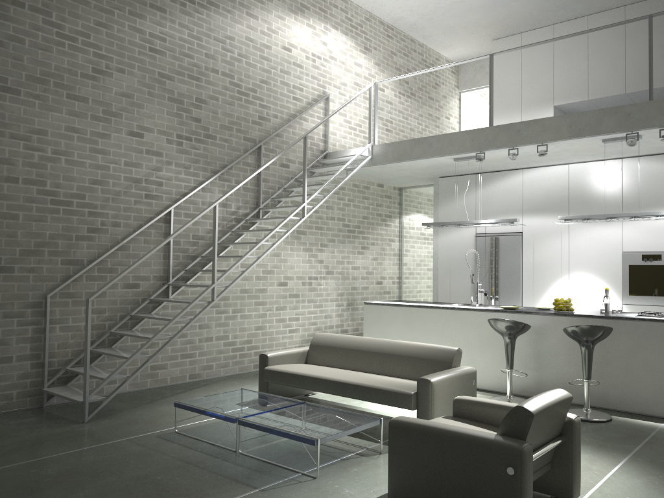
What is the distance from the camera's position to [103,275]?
20.7 ft

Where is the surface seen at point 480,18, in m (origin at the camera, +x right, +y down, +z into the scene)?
(2.67, -4.16, 10.37)

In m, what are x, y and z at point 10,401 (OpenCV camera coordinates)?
(-3.13, 1.48, 5.58)

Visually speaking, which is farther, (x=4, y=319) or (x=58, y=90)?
(x=58, y=90)

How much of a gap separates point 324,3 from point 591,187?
5.00 meters

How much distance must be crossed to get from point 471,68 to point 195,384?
9.12 meters

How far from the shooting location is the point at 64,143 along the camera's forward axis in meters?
6.02

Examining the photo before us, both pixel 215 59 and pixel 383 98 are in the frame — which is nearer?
pixel 215 59

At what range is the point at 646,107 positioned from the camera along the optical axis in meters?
6.24

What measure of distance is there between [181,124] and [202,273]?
1.87m

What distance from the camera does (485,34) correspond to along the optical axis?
11080mm

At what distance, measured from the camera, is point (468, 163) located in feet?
27.3

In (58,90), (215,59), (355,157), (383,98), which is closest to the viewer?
(58,90)

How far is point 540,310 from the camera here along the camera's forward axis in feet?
22.0

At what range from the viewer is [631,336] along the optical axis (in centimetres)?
588

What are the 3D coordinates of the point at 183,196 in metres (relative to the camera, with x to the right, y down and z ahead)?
(-1.85, -0.65, 7.13)

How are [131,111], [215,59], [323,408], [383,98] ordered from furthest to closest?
[383,98] > [215,59] > [131,111] > [323,408]

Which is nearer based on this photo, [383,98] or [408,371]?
[408,371]

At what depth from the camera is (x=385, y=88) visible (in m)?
10.5

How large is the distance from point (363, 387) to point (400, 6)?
7.35 metres

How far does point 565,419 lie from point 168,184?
518 cm

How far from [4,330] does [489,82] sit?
247 inches

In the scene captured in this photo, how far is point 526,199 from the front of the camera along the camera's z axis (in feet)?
28.2
